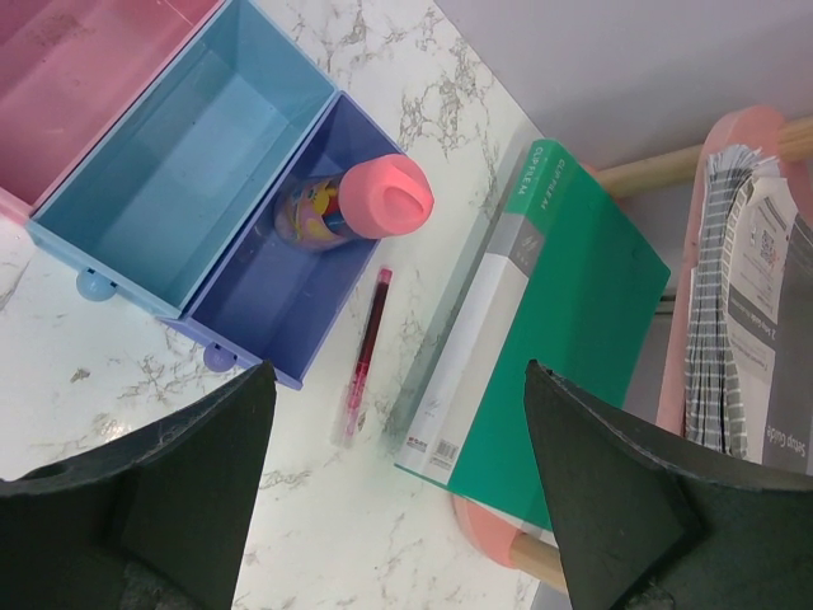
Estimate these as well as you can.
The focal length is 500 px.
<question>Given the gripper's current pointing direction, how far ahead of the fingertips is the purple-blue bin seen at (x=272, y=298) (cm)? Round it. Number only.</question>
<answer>15</answer>
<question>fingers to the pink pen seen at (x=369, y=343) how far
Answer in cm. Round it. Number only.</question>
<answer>24</answer>
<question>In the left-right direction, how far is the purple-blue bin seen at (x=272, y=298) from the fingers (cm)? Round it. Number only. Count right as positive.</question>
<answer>-9</answer>
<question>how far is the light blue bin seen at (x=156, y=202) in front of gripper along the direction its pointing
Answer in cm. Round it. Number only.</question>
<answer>17</answer>
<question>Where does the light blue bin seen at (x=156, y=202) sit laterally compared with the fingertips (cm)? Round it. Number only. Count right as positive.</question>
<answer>-15</answer>
